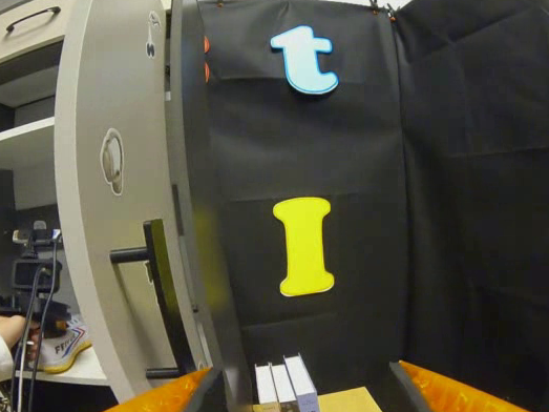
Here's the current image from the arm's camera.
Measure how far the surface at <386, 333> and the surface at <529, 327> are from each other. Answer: 547 mm.
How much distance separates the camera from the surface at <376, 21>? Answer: 1070 mm.
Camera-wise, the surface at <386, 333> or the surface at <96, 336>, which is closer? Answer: The surface at <96, 336>.
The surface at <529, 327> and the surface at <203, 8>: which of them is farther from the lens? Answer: The surface at <203, 8>.
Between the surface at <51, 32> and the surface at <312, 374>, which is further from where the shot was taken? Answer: The surface at <312, 374>.
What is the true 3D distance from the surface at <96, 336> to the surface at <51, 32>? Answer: 526 mm.
